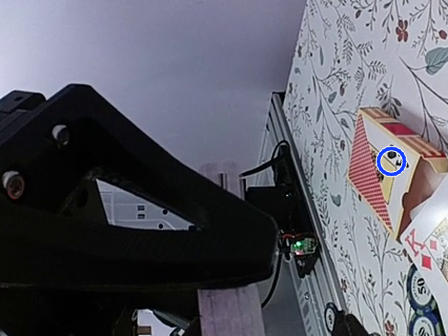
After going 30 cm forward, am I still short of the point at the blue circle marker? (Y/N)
N.
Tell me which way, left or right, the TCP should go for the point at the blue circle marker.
Right.
